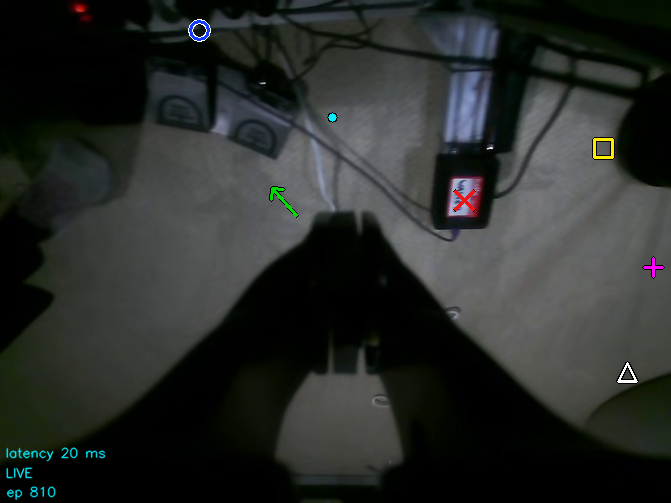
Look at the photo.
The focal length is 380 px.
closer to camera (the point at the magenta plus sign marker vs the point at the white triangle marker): point at the magenta plus sign marker
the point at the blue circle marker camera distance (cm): 48.2
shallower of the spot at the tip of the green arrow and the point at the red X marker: point at the red X marker
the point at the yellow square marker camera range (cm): 62.9
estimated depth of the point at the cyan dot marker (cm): 61.4
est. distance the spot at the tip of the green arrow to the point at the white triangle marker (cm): 98.0
